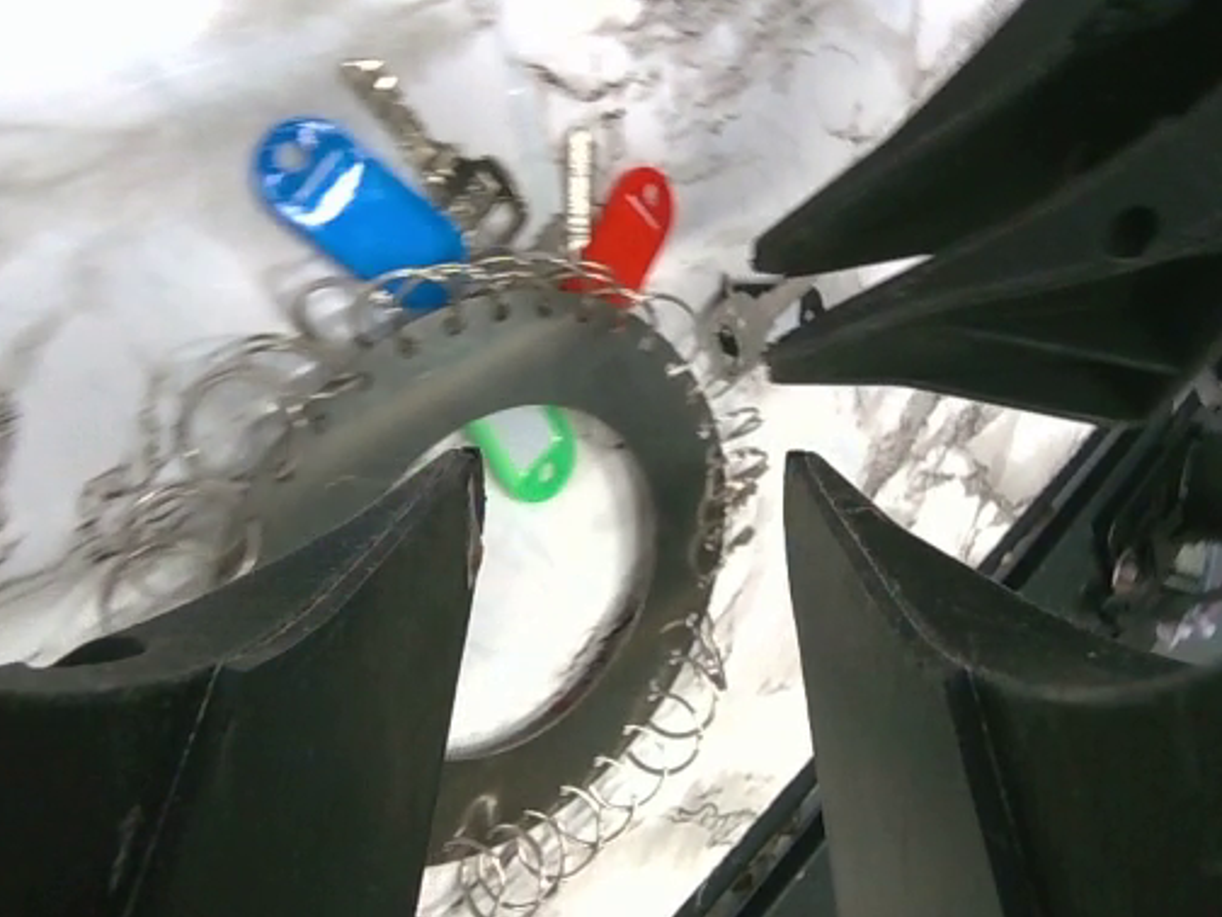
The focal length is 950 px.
A gripper sweeps horizontally across the image from the left edge to the right edge. Which does it pass first, the red tag at x=634, y=221 or the blue tag at x=328, y=190? The blue tag
To get the blue tag at x=328, y=190 sliding toward the green tag at x=527, y=445, which side of it do I hit, left or right, camera view? Left
